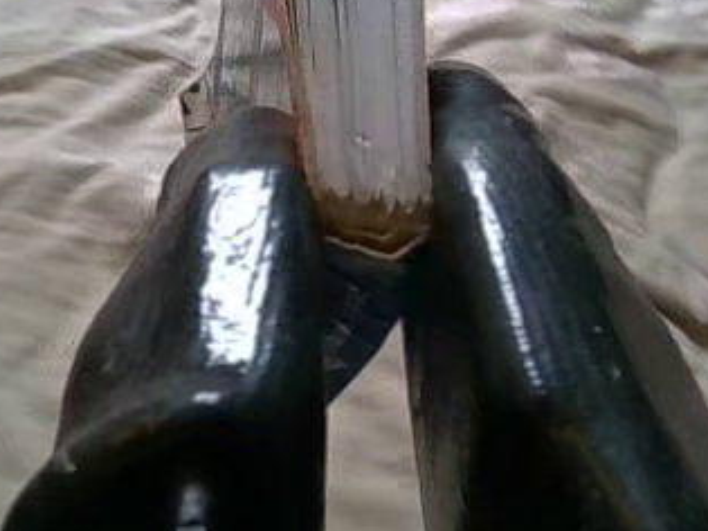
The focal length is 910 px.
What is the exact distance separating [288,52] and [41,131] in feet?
1.573

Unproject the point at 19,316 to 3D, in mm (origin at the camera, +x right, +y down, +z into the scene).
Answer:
(-165, 25, 432)

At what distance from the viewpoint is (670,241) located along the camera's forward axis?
1.480 ft

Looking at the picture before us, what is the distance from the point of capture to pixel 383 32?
0.070 m

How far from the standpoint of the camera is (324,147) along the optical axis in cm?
7.2

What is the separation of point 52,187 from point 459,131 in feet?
1.462

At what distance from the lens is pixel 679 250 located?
1.469 ft

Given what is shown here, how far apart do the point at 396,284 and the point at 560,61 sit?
49.3 cm

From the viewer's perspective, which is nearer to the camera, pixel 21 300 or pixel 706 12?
pixel 21 300

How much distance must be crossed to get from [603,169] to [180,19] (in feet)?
0.938

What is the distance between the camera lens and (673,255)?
445mm

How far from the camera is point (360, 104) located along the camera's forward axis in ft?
0.233

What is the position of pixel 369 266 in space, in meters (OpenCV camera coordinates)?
(0.001, 0.000, 0.075)

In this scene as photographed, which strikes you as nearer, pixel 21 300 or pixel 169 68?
pixel 21 300

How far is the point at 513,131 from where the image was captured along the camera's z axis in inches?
2.94

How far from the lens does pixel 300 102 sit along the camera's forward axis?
0.072 meters

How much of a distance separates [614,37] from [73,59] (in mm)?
338

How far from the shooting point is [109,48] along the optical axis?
21.99 inches

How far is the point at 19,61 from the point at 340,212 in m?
0.540

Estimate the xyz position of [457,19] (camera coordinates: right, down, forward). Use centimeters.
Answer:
(6.4, -15.6, 56.7)
